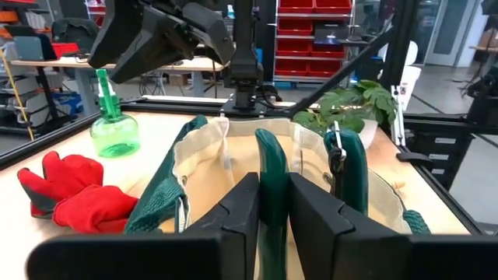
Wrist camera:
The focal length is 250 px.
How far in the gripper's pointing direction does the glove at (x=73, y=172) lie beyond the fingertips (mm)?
around 201 mm
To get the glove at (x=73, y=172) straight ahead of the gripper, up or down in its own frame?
down
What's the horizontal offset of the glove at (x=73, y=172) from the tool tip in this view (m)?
left: 0.247 m
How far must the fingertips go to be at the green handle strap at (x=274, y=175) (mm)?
around 15 mm
